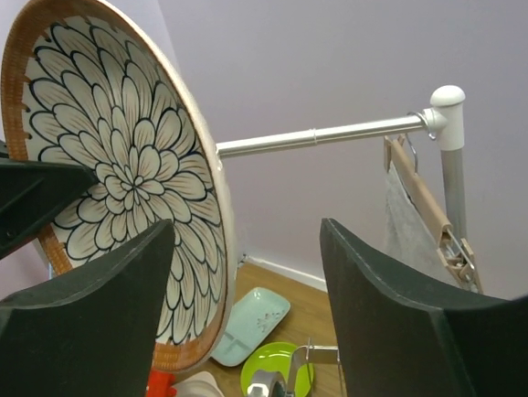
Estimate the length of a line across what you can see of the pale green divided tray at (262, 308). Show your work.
Physical span ≈ 21.4 cm
Opposite edges: (216, 359), (275, 293)
Span in pixels = √((275 - 216)² + (359 - 293)²) = 89 px
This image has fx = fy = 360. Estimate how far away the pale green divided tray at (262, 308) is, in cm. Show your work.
Depth = focal length · physical span / span in pixels = 360 · 21.4 / 89 = 86.6 cm
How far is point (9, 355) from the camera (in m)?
0.055
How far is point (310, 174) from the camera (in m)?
0.820
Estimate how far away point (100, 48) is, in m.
0.179
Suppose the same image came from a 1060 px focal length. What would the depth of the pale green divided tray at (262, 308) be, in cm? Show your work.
Depth = focal length · physical span / span in pixels = 1060 · 21.4 / 89 = 254.9 cm
